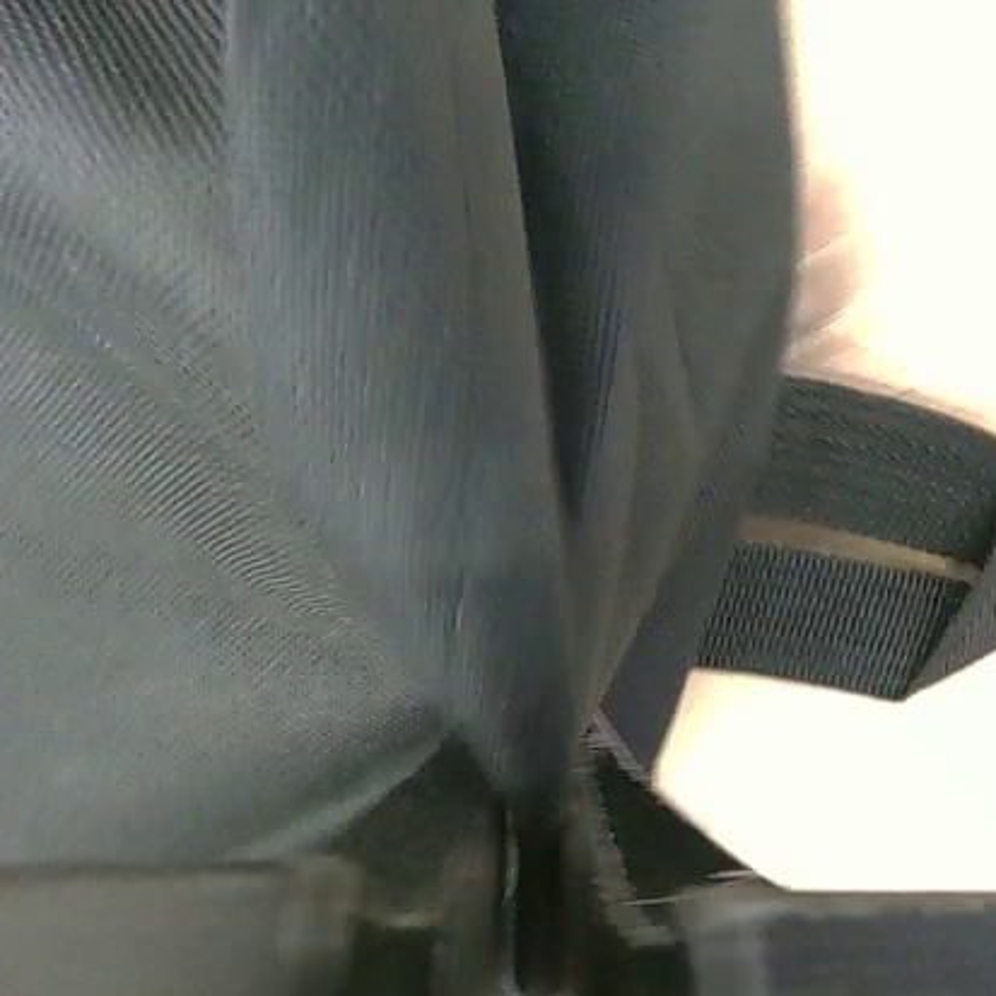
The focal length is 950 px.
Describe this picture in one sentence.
A close-up shows folds of dark grey fabric with a dark woven strap beside them, against a very bright background, with blurry gripper parts along the bottom edge.

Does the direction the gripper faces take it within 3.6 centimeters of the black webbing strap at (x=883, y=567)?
no

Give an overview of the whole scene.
Grey, finely ribbed fabric fills most of the view and gathers into folds near the bottom centre, where the gripper is. A dark woven strap with a tan stripe sticks out on the right. The background behind it is so bright that it is almost entirely washed out.

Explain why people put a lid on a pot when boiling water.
A lid traps heat and steam, so the water boils sooner.

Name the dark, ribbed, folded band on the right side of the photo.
A webbing strap

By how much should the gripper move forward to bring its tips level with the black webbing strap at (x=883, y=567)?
3 centimeters

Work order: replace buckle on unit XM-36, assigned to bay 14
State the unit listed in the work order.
The unit listed is XM-36.

